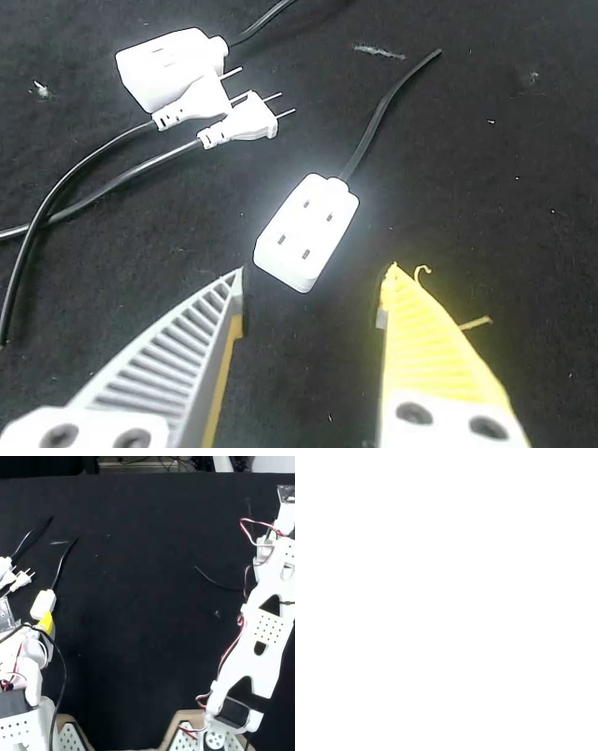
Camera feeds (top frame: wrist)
In this image, is the white outlet block at 307,229 narrower than 4.2 centimeters? Reply YES or NO.

YES

In this picture, how far from the camera is the white outlet block at 307,229, in centimetres?

18.0

